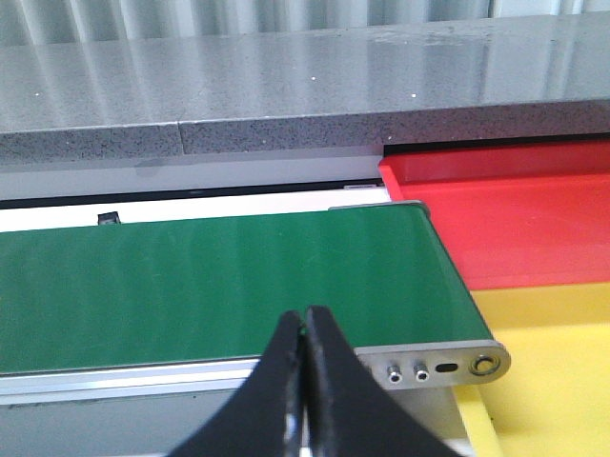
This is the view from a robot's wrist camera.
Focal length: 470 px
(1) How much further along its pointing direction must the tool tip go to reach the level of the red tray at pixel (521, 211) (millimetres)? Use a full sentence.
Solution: The forward offset of the red tray at pixel (521, 211) from the gripper's fingertips along the approach axis is 357 mm.
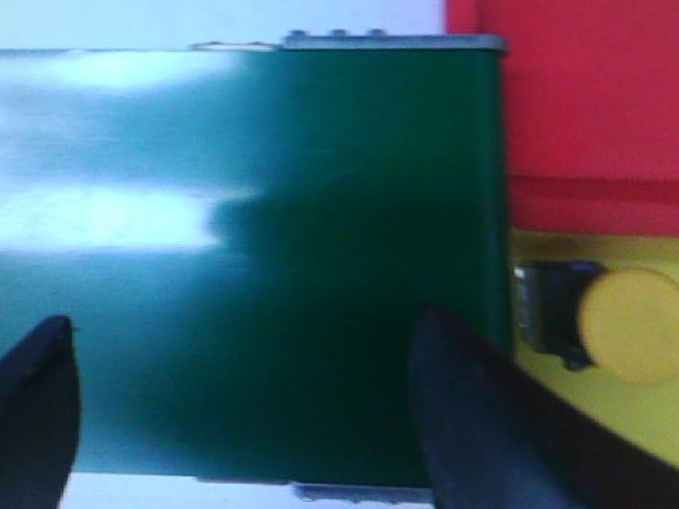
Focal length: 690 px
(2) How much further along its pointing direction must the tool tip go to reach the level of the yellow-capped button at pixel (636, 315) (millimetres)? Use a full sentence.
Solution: The forward offset of the yellow-capped button at pixel (636, 315) from the gripper's fingertips along the approach axis is 104 mm.
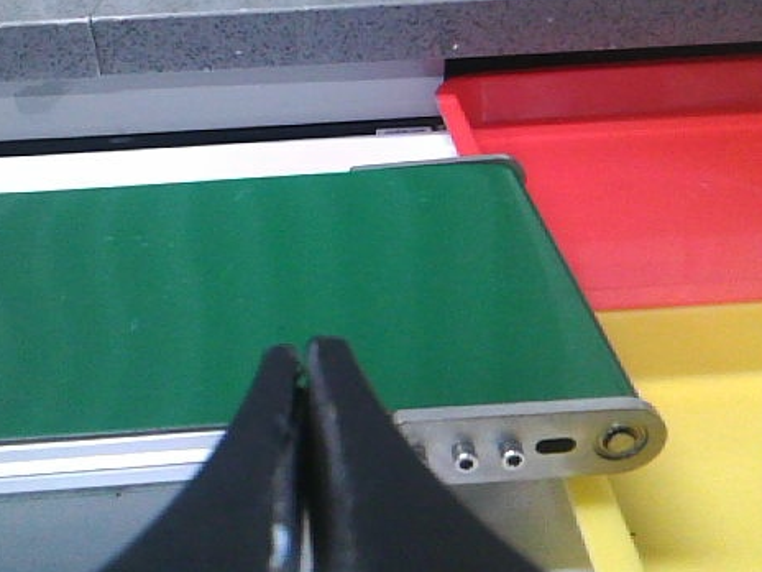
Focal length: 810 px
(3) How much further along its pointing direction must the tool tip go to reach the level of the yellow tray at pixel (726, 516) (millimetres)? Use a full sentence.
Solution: The forward offset of the yellow tray at pixel (726, 516) from the gripper's fingertips along the approach axis is 126 mm.
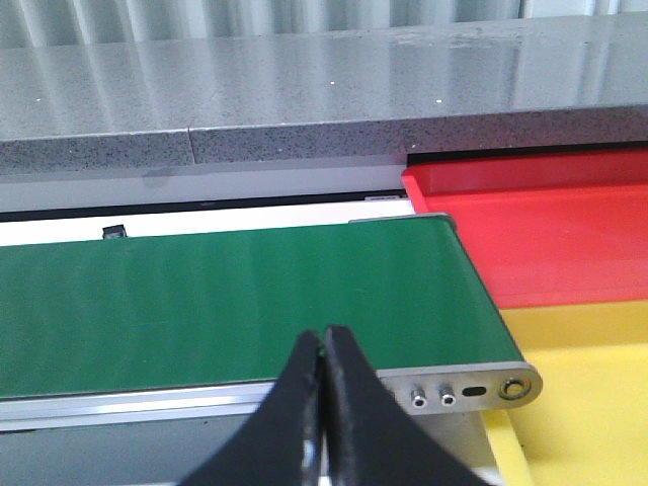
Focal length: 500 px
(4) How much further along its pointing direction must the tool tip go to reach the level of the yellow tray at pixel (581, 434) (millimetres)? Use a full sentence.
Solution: The forward offset of the yellow tray at pixel (581, 434) from the gripper's fingertips along the approach axis is 126 mm.
